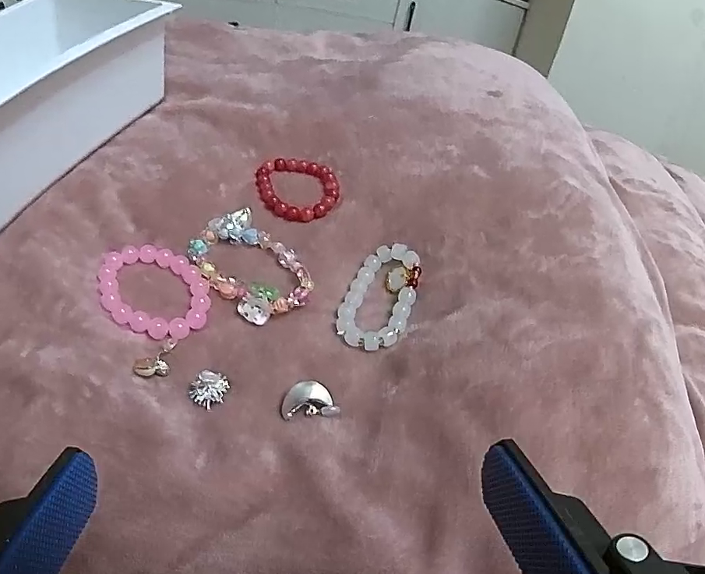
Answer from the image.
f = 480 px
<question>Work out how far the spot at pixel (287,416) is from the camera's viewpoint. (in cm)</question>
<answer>Maybe 23.1 cm.</answer>
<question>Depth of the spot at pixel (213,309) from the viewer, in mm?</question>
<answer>276 mm, roughly.</answer>
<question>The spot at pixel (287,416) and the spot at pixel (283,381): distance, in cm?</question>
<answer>Looks like 2.2 cm.</answer>
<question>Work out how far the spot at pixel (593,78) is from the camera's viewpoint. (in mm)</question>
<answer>I'd say 1006 mm.</answer>
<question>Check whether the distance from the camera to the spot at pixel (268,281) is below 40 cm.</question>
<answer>Yes</answer>
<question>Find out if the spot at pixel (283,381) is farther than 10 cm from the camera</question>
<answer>Yes</answer>
